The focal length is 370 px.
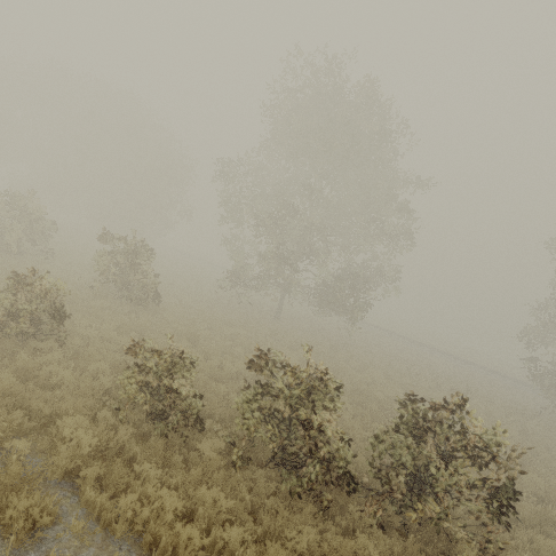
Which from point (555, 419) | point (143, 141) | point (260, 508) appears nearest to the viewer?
point (260, 508)

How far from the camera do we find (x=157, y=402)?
25.5ft

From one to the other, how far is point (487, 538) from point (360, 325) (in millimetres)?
34299

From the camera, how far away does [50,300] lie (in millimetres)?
9132

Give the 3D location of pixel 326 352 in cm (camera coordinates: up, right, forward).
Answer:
(-440, 277, 2189)

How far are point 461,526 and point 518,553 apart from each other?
2436 millimetres

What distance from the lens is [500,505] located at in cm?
692

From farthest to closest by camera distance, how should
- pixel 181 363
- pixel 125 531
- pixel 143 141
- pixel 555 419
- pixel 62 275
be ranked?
pixel 143 141 > pixel 555 419 > pixel 62 275 > pixel 181 363 > pixel 125 531

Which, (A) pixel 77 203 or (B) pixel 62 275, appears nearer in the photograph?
(B) pixel 62 275

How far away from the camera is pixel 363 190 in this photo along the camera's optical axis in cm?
2555

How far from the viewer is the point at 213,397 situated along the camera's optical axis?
1046 centimetres

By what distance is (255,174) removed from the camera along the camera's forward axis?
91.0 feet

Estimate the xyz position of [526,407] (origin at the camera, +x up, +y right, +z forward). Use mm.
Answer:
(-8719, 16579, 26129)

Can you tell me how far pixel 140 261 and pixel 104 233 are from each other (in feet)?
6.73

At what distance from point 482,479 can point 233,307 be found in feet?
68.0

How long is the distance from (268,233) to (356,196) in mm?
6709

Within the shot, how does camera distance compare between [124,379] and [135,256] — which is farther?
[135,256]

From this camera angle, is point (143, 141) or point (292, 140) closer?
point (292, 140)
